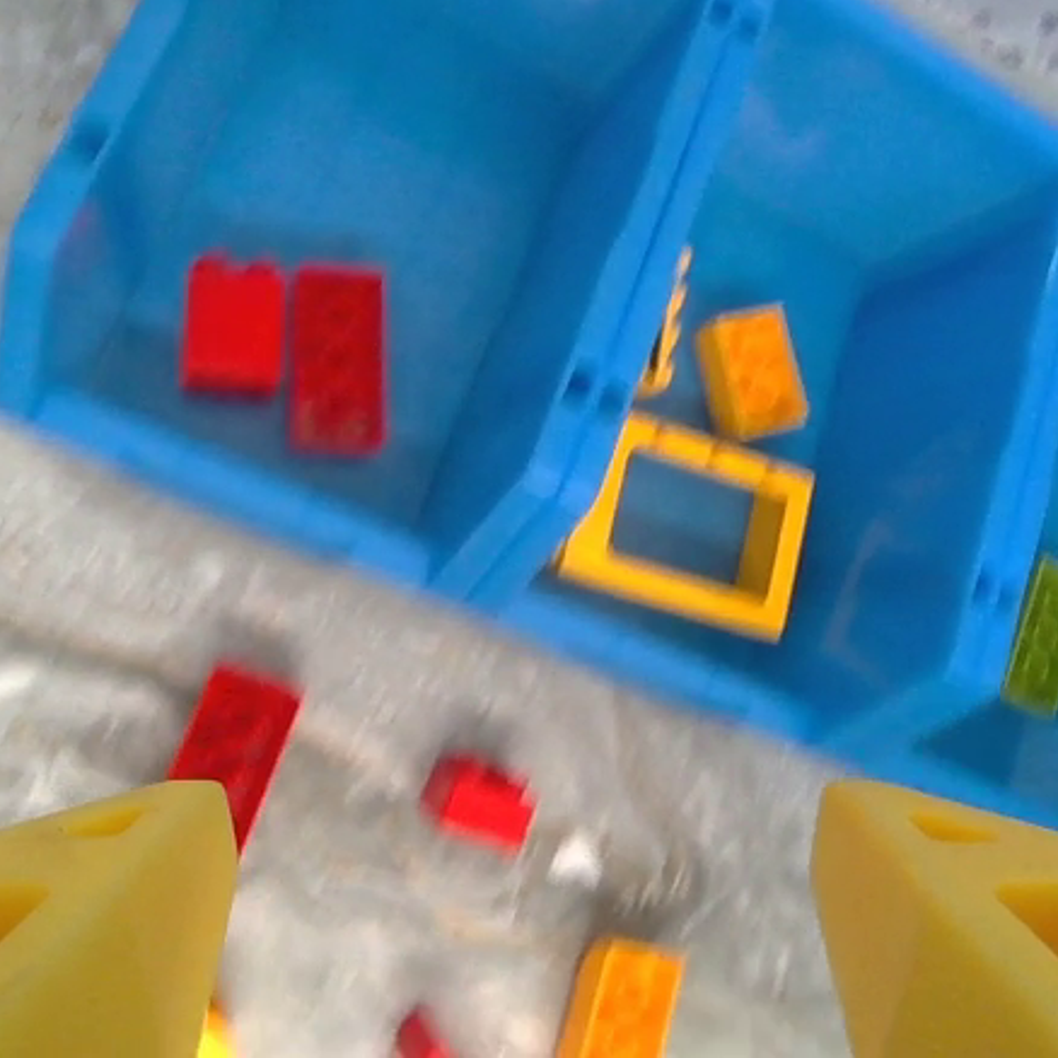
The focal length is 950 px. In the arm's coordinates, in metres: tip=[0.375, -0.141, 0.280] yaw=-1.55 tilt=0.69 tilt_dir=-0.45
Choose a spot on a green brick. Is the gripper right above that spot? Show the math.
Green brick: at (1047, 631)
Where the gripper would land: (273, 691)
Offset right in the picture ~ 0.341 m
Offset up in the picture ~ 0.019 m
Picture right, in the arm's axes = (cos(yaw), sin(yaw)) = (cos(-1.55), sin(-1.55)) = (0.021, -1.000)
Picture up, in the arm's axes = (-sin(yaw), cos(yaw)) = (1.000, 0.021)
Move = offset right * picture right + offset up * picture up = 0.341 * (0.021, -1.000) + 0.019 * (1.000, 0.021) = (0.026, -0.341) m
Goal = tip + move = (0.375, -0.141) + (0.026, -0.341) = (0.401, -0.482) m
Distance to move = sqrt(0.026**2 + (-0.341)**2) = 0.342 m
Lined up (within 0.02 m)? 0.342 >= 0.02, so no
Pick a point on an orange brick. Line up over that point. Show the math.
Orange brick: at (752, 370)
Where the gripper would land: (273, 691)
Offset right in the picture ~ 0.188 m
Offset up in the picture ~ 0.126 m
Picture right, in the arm's axes = (cos(yaw), sin(yaw)) = (cos(-1.55), sin(-1.55)) = (0.021, -1.000)
Picture up, in the arm's axes = (-sin(yaw), cos(yaw)) = (1.000, 0.021)
Move = offset right * picture right + offset up * picture up = 0.188 * (0.021, -1.000) + 0.126 * (1.000, 0.021) = (0.130, -0.185) m
Goal = tip + move = (0.375, -0.141) + (0.130, -0.185) = (0.505, -0.326) m
Distance to move = sqrt(0.130**2 + (-0.185)**2) = 0.226 m
Lined up already (within 0.02 m)? 0.226 >= 0.02, so no
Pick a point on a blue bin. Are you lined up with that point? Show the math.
Blue bin: at (88, 167)
Where the gripper would land: (273, 691)
Offset right in the picture ~ -0.059 m
Offset up in the picture ~ 0.131 m
Picture right, in the arm's axes = (cos(yaw), sin(yaw)) = (cos(-1.55), sin(-1.55)) = (0.021, -1.000)
Picture up, in the arm's axes = (-sin(yaw), cos(yaw)) = (1.000, 0.021)
Move = offset right * picture right + offset up * picture up = -0.059 * (0.021, -1.000) + 0.131 * (1.000, 0.021) = (0.130, 0.062) m
Goal = tip + move = (0.375, -0.141) + (0.130, 0.062) = (0.505, -0.079) m
Distance to move = sqrt(0.130**2 + 0.062**2) = 0.144 m
Lined up (within 0.02 m)? 0.144 >= 0.02, so no
